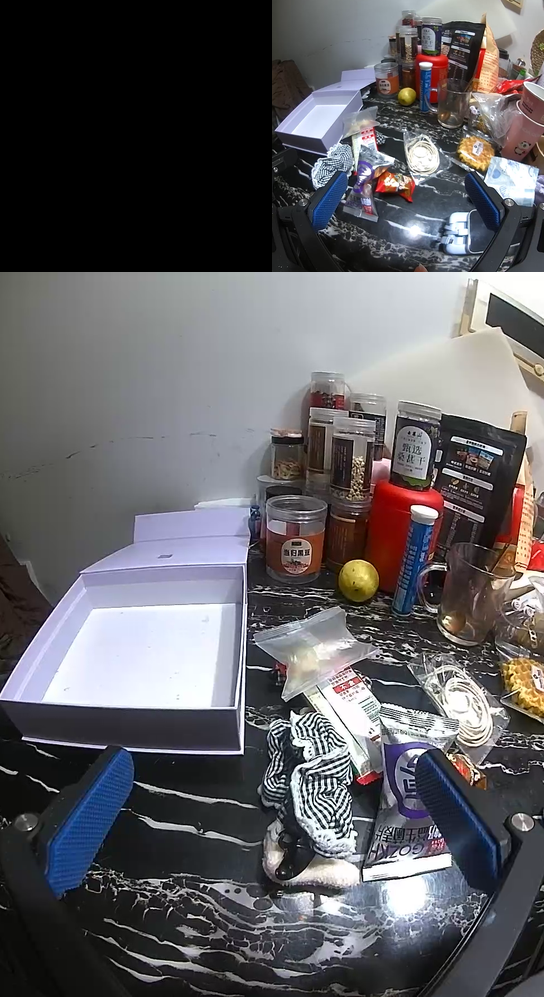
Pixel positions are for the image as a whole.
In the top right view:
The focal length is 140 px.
**Question:** How far do you reckon the cloth at pixel (333, 163) is from the smooth yellow-green fruit at pixel (407, 96)?
**Answer:** About 28.4 centimetres.

**Question:** How wide is the smooth yellow-green fruit at pixel (407, 96) where the fingers would close on it?
**Answer:** About 5.7 centimetres.

**Question:** What's the camera depth reading for the red wrapped sweet at pixel (395, 183)?
**Answer:** About 22.0 centimetres.

**Question:** Please tell me the depth of the cloth at pixel (333, 163) as seen from the camera.
**Answer:** About 22.0 centimetres.

**Question:** Compare the depth of the smooth yellow-green fruit at pixel (407, 96) and the round bagged waffle at pixel (475, 154). Which is farther?
**Answer:** The smooth yellow-green fruit.

